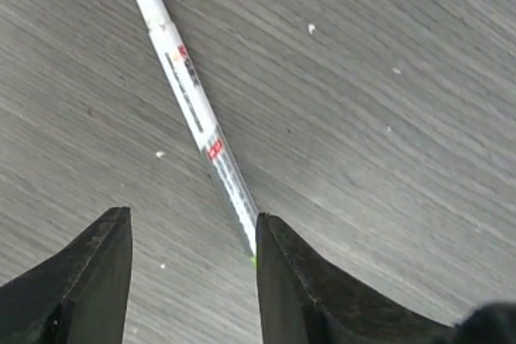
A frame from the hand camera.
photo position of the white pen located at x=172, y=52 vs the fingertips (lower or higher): higher
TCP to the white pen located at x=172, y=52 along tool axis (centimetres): 7.1
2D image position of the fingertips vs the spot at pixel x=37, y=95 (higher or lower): lower
